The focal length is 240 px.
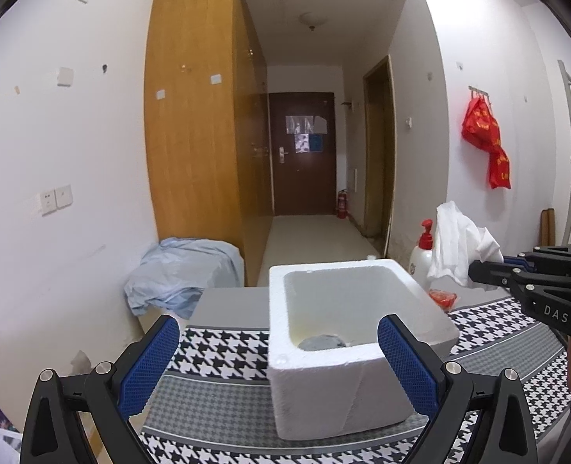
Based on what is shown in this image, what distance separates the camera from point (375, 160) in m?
2.625

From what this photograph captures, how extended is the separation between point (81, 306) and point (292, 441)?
101.2 cm

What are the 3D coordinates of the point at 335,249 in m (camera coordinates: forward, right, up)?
(2.617, 0.557, -0.196)

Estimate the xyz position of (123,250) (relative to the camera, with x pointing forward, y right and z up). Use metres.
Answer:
(1.072, -0.861, -0.087)

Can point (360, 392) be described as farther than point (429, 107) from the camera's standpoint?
No

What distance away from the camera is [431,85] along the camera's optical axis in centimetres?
116.7

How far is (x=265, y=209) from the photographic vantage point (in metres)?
2.738

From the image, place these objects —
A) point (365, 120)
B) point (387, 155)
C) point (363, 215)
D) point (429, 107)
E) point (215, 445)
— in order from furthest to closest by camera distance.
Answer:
point (363, 215), point (365, 120), point (387, 155), point (429, 107), point (215, 445)

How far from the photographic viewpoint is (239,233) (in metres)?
1.448

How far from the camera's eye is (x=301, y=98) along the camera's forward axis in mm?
3407

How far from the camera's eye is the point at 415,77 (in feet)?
4.343

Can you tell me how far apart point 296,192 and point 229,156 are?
2648 millimetres

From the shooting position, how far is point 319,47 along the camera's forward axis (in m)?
2.531

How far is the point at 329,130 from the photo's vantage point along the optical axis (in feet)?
11.676

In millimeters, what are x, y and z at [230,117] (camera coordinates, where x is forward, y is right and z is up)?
(1221, -305, 650)

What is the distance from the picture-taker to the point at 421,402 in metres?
0.059

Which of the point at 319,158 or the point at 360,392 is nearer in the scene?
the point at 360,392

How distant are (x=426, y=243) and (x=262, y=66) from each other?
10.605 feet

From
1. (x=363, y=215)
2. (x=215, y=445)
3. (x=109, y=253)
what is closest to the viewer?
(x=215, y=445)

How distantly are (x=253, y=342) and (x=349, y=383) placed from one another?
0.860ft

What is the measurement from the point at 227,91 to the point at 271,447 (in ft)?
4.815

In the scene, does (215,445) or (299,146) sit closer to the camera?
(215,445)

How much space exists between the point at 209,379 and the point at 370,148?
9.242 ft
